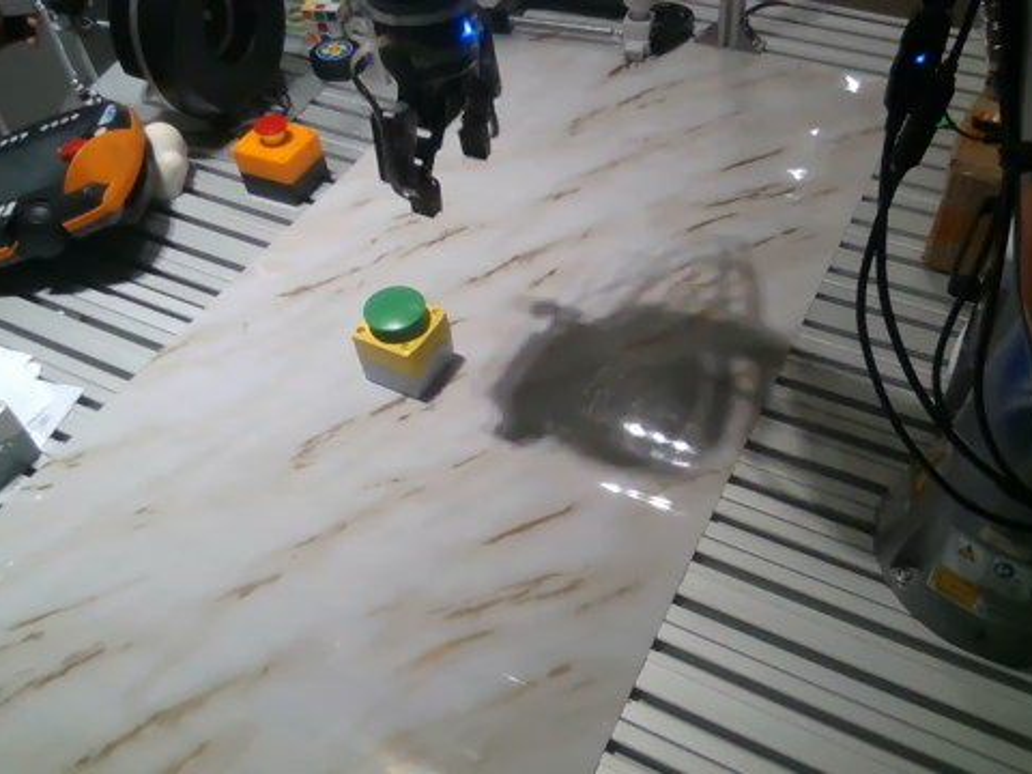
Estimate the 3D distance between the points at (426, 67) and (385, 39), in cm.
3.6
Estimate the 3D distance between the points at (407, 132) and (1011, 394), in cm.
47.2
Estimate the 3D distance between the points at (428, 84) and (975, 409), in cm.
46.6
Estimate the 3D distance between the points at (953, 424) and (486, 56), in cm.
46.8
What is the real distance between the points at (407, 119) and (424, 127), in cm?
4.6
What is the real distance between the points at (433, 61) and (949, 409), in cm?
45.8
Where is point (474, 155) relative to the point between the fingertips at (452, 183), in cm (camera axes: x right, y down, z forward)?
1.6, -3.0, 2.4
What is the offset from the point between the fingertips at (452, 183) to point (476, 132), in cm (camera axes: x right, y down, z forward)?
2.0, -4.5, 0.4
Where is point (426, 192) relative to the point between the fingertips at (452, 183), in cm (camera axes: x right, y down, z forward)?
-1.4, 1.7, -5.0
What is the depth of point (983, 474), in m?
0.696
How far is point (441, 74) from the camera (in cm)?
73.1
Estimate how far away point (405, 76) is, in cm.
73.6
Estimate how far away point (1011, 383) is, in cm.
68.9
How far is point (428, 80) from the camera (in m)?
0.734
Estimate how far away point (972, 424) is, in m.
0.703
